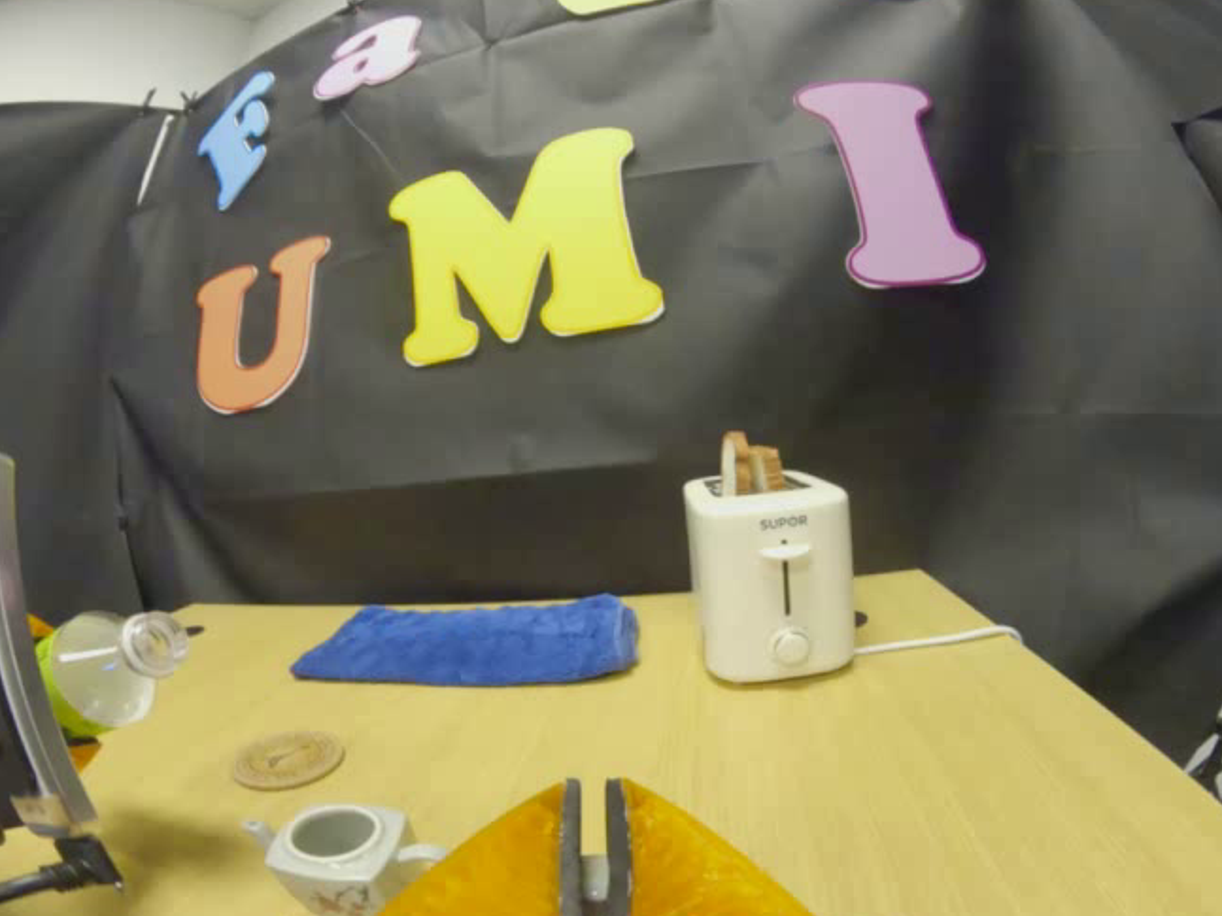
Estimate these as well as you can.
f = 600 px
Query: If a printed copy of the photo were rotated by 180 degrees twice, where would the round coaster seen at [289, 756] be, left or right?
A: right
B: left
Result: B
Query: Would nudging the camera leftward bring the round coaster seen at [289, 756] closer to the middle of the view?
A: no
B: yes
Result: B
